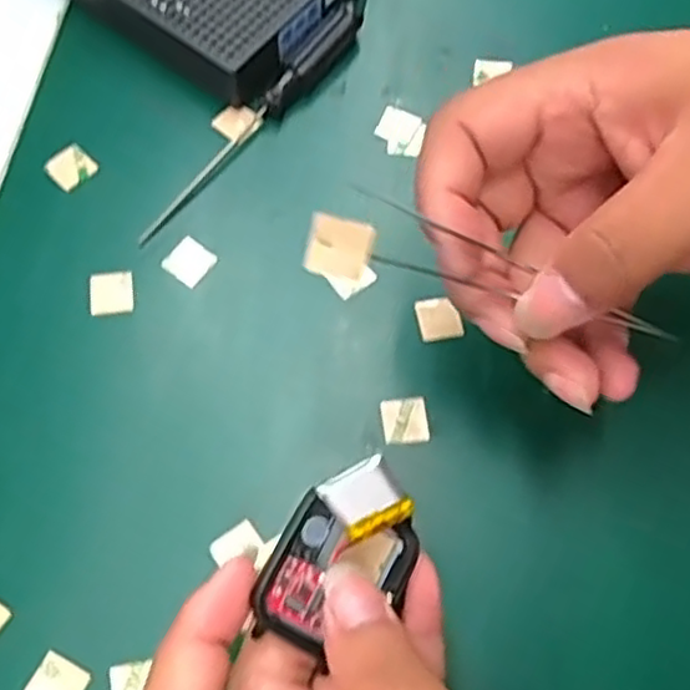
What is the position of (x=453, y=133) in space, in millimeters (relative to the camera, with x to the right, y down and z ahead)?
(30, -58, 220)

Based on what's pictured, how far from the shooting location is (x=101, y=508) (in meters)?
0.265

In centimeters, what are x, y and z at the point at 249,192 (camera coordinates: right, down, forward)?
(-3.7, -5.9, 30.9)

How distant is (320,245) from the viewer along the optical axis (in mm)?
203

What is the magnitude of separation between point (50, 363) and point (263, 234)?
0.297ft

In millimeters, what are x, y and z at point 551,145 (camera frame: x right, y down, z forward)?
(57, -56, 221)

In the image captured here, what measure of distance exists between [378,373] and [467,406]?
35 mm

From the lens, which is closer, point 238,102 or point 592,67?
point 592,67

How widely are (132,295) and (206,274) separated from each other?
0.028m

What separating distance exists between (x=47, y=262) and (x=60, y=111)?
2.77 inches

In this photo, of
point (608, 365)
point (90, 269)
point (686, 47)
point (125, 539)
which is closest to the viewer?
point (686, 47)

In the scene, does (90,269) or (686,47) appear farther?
(90,269)

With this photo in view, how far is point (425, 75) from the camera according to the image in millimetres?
335

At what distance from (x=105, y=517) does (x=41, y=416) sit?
0.043 m

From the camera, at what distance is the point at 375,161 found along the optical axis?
1.044 ft

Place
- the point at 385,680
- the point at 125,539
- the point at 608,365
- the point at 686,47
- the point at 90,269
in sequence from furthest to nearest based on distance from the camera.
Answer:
1. the point at 90,269
2. the point at 125,539
3. the point at 608,365
4. the point at 686,47
5. the point at 385,680

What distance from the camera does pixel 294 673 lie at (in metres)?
0.213

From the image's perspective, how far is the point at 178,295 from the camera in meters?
0.293

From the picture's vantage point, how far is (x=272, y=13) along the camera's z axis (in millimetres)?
324

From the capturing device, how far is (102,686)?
0.242 metres

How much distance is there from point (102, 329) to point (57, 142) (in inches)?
3.34

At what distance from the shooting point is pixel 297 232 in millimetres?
303
